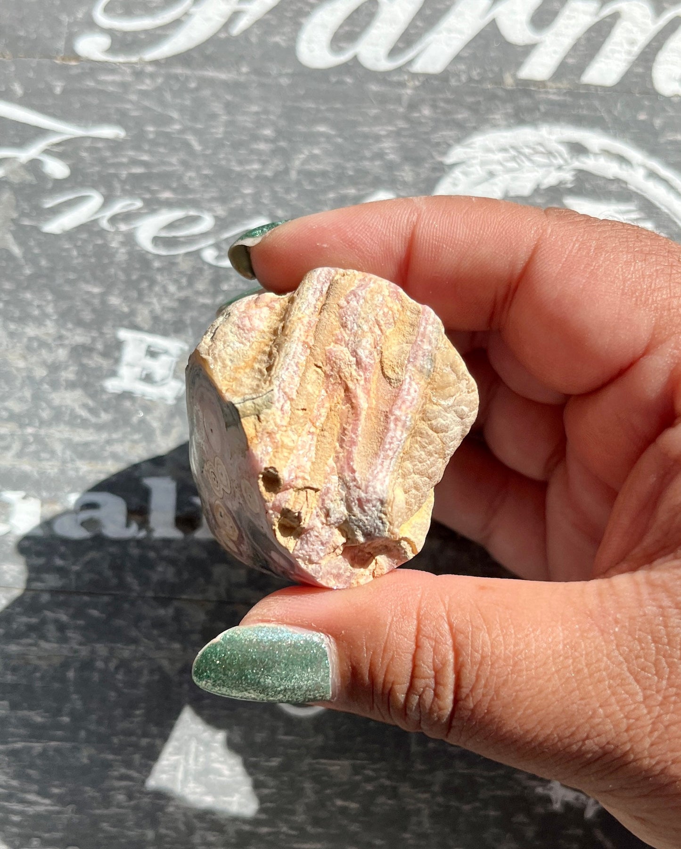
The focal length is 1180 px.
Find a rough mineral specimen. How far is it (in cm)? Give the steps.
Pixel: (324, 426)
Edge pixels: (294, 579), (357, 273)
Apparent size = sqrt((357 - 294)**2 + (579 - 273)**2) = 312 px
Actual size ~ 4.9 cm
Depth = focal length * actual size / apparent size = 1180 * 4.9 / 312 = 18.5 cm
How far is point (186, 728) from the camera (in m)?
0.241
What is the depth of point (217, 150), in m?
0.259
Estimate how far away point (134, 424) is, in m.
0.250
